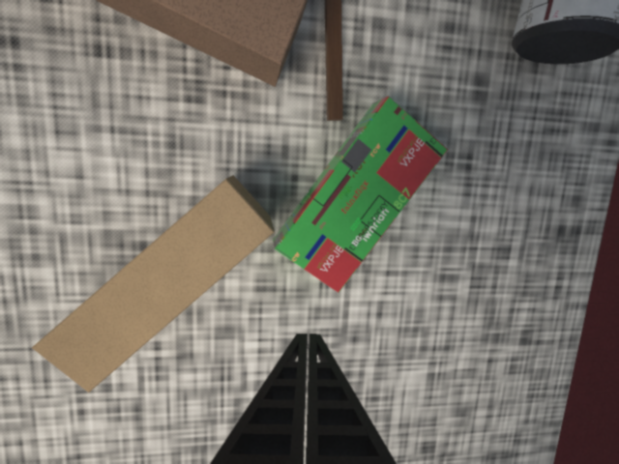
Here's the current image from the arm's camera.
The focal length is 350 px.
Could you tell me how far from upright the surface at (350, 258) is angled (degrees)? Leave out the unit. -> 90
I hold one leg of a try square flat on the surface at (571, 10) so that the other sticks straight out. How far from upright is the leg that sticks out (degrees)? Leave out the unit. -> 44
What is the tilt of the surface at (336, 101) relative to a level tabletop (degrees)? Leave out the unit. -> 0
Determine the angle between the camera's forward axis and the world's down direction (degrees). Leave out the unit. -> 14
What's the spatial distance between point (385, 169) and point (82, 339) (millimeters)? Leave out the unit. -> 210
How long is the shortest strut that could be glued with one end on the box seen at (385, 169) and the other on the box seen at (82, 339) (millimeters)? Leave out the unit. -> 12
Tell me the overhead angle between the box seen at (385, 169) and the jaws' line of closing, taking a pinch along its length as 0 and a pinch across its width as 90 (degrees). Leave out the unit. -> 53
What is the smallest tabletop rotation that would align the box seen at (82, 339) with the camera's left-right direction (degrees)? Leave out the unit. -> 40
